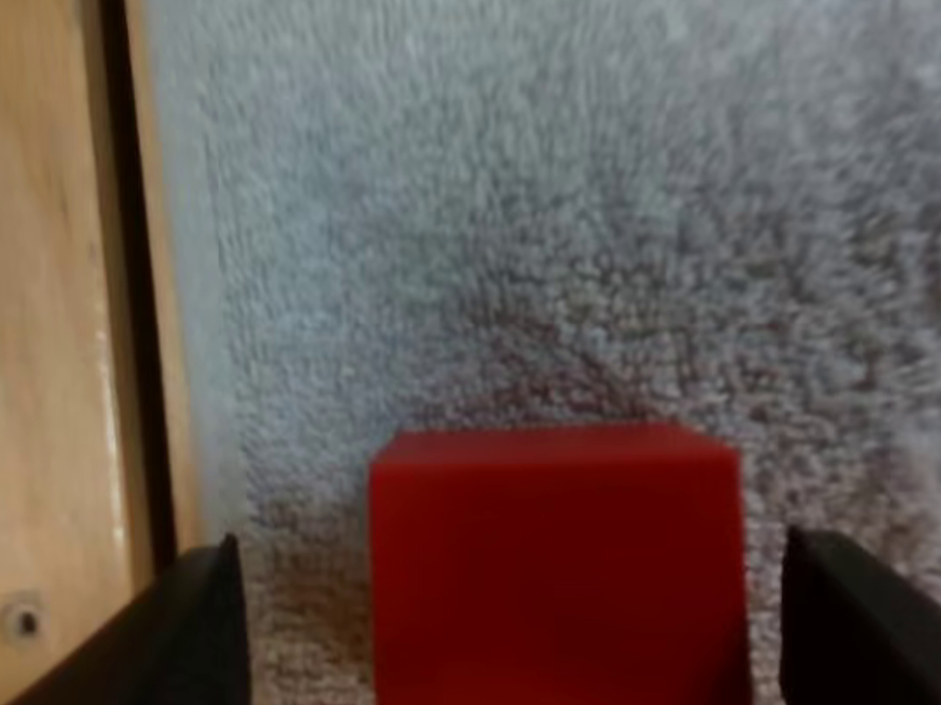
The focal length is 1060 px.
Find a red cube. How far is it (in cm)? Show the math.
Location: (557, 550)
Edge pixels: (369, 568), (744, 568)
Apparent span = 744 - 369 = 375 px
Actual span ≈ 3.8 cm
Distance from the camera = focal length × actual span / apparent span = 1060 × 3.8 / 375 = 10.7 cm
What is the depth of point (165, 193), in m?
0.153
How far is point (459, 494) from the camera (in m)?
0.110
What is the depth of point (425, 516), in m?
0.110
